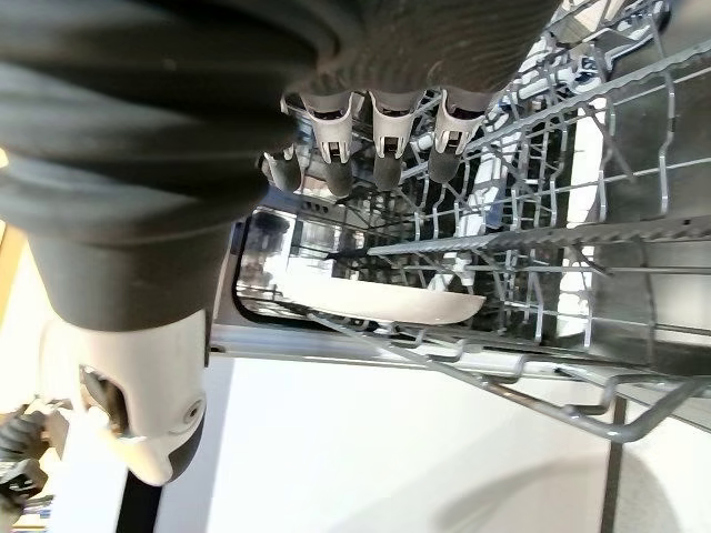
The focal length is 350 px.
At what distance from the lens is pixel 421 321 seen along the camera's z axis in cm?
23.6

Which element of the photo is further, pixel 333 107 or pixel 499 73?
pixel 333 107

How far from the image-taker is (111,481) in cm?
22.6

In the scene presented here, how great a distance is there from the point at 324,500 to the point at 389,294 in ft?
0.709

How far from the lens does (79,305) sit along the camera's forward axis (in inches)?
2.24

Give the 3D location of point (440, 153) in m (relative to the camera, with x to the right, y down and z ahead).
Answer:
(0.046, -0.059, 0.158)

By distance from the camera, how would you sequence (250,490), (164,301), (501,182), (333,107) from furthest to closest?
(501,182) → (250,490) → (333,107) → (164,301)

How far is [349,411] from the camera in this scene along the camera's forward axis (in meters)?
0.332

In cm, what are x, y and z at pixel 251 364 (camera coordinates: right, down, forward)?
(-7.2, 6.5, 28.8)

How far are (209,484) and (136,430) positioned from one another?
0.233 meters

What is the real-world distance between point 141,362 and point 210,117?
0.046 meters

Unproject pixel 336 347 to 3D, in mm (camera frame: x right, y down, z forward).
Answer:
(-3, 65, 367)

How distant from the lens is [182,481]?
0.847 feet

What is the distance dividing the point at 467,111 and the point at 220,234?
10.2cm

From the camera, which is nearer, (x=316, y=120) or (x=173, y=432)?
(x=173, y=432)

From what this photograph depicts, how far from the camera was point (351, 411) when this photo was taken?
0.334 meters

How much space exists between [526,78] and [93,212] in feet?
1.220

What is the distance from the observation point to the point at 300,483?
305 mm

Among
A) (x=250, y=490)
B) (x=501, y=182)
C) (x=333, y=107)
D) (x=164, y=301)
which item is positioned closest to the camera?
(x=164, y=301)

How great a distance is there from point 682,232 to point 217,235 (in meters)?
0.205

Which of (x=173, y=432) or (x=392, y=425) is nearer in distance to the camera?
(x=173, y=432)

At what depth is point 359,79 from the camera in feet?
0.246

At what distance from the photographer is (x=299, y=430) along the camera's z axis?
0.305m
